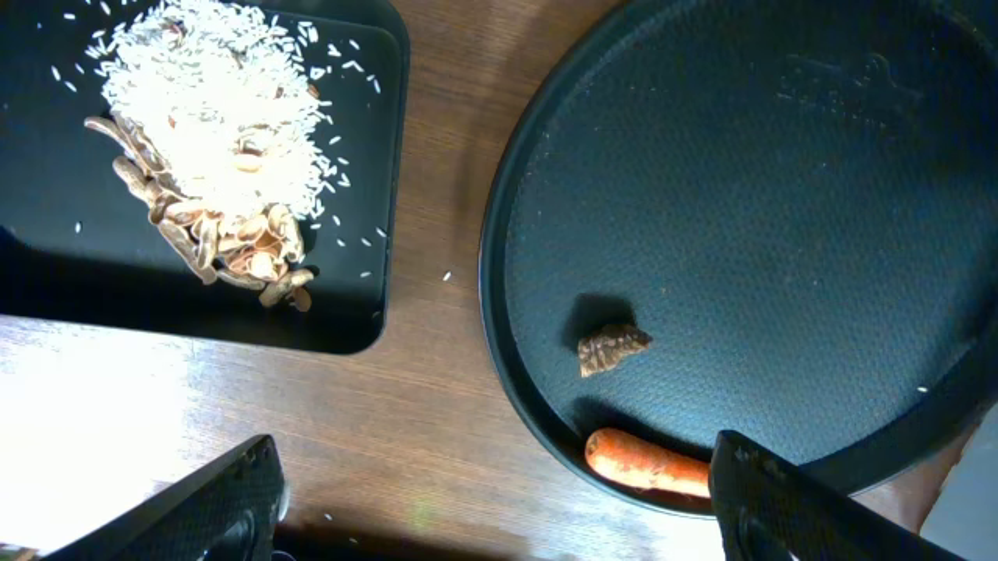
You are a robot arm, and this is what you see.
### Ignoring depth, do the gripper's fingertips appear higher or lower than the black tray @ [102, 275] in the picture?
lower

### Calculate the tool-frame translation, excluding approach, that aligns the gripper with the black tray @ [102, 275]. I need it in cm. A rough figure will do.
left by 24 / down by 6

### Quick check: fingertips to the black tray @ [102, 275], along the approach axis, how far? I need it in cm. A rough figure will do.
21

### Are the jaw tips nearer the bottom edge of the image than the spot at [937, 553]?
no

